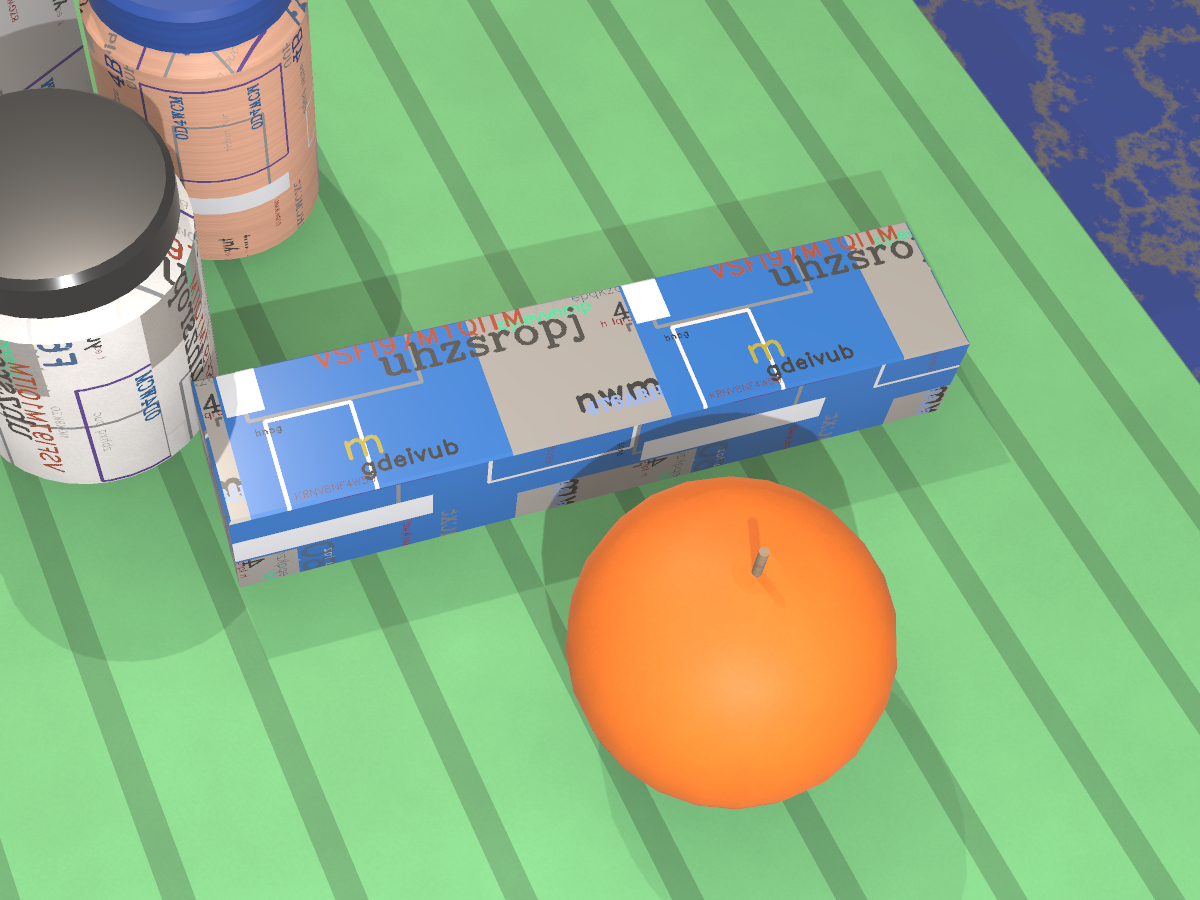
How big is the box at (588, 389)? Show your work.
Physical size: about 21.2 cm
Opposite edges: (213, 485), (946, 299)
Size in the image = sqrt((946 - 213)^2 + (485 - 299)^2) = 756 px
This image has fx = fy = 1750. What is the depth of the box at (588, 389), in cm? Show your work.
Depth = focal length * physical size / size in the image = 1750 * 21.2 / 756 = 49.1 cm
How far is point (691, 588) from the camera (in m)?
0.41
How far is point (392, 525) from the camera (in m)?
0.47
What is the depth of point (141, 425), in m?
0.47
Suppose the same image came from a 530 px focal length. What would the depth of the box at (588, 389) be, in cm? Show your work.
Depth = focal length * physical size / size in the image = 530 * 21.2 / 756 = 14.9 cm
